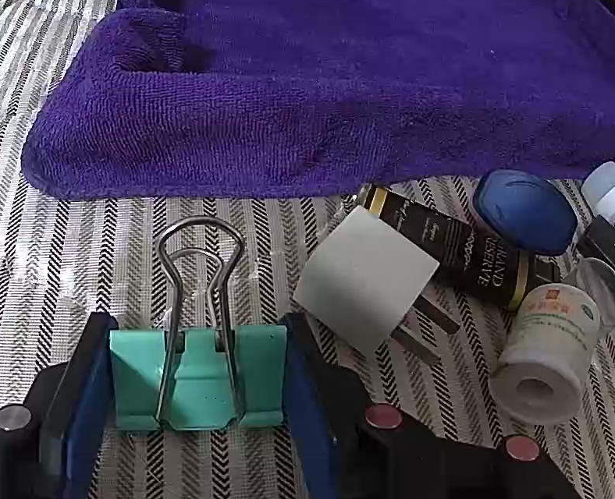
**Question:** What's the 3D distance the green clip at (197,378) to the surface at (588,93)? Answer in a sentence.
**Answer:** A straight line from the green clip at (197,378) to the surface at (588,93) would be 10.8 in long.

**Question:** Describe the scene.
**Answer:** A black and blue gripper holds a green binder clip over a striped, patterned cloth. To the right are a white plug, a dark tube with gold bands, a blue oval object and a white roll. A purple towel lies behind them.

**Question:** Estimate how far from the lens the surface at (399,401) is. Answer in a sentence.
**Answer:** In this image, the depth of the surface at (399,401) is roughly 5.0 in.

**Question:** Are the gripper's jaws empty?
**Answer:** No, they are closed around a green binder clip.

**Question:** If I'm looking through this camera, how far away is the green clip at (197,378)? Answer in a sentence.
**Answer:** From the viewpoint of this photo, the green clip at (197,378) is 4.2 in away.

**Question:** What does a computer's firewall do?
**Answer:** Filters network traffic

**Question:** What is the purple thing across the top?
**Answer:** A towel

